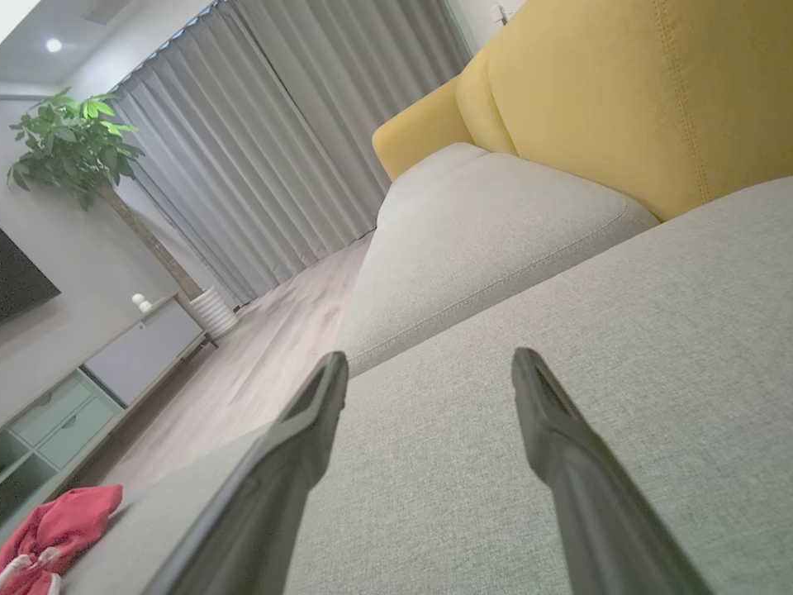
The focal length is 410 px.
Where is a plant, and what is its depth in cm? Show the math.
Position in the image: (73, 140)
Opposite edges: (20, 186), (111, 121)
Apparent size = √((111 - 20)² + (186 - 121)²) = 112 px
Physical size ≈ 73.6 cm
Depth = focal length · physical size / apparent size = 410 · 73.6 / 112 = 269.4 cm
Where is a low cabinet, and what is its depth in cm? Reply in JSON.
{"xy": [60, 397], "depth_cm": 193.1}
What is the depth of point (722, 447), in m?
0.19
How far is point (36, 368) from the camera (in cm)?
213.0
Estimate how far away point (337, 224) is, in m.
3.77
